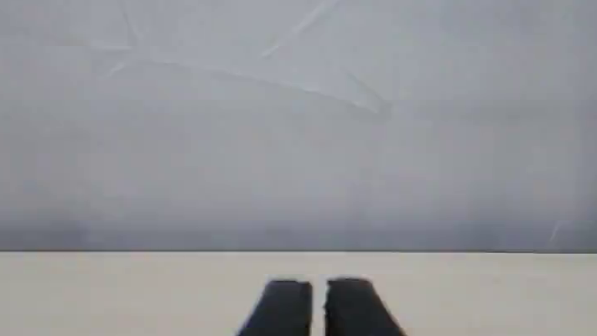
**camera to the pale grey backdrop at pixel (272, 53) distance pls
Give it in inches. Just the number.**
27.0

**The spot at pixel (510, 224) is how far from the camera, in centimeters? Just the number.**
72.9

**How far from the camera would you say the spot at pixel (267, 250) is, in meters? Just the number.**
0.743

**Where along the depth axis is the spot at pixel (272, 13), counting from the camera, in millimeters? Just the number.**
674

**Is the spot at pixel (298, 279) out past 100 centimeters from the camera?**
no

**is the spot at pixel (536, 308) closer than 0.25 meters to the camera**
no

